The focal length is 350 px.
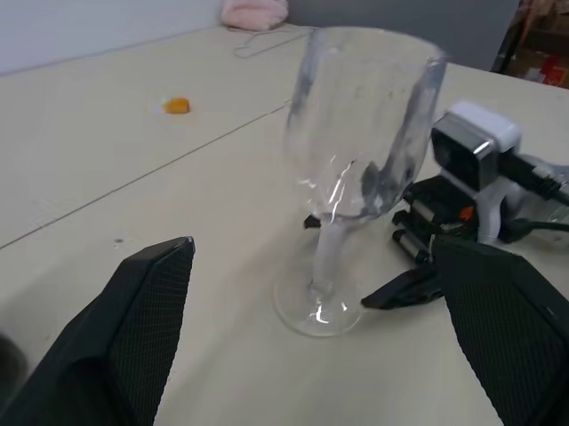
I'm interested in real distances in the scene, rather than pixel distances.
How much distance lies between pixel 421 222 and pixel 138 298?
9.86 inches

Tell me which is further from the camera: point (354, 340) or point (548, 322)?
point (354, 340)

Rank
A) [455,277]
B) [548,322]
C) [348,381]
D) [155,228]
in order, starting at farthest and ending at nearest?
[155,228] > [348,381] > [455,277] > [548,322]

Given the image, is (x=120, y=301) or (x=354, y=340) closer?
(x=120, y=301)

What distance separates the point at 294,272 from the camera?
0.27m

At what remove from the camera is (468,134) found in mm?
214

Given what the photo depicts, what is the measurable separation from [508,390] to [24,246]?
0.33m

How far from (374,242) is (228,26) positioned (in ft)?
2.56

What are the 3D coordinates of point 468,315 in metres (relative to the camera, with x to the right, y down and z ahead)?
(0.044, 0.024, 0.084)

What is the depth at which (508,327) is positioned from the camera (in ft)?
0.23

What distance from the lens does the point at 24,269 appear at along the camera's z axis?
26.3 centimetres

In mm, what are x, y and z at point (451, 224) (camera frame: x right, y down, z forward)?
(121, 7, 260)

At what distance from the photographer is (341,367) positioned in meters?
0.22

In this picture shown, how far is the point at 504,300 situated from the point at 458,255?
0.067ft

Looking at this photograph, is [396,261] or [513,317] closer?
[513,317]

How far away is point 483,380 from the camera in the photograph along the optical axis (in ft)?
0.26

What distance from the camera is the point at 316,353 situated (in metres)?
0.23

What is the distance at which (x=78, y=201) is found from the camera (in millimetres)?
324

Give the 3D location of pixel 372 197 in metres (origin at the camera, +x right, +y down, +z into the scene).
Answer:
(0.043, -0.009, 0.177)

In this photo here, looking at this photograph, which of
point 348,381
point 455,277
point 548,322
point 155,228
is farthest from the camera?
point 155,228

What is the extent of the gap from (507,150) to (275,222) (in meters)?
0.18

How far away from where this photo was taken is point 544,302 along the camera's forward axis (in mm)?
64
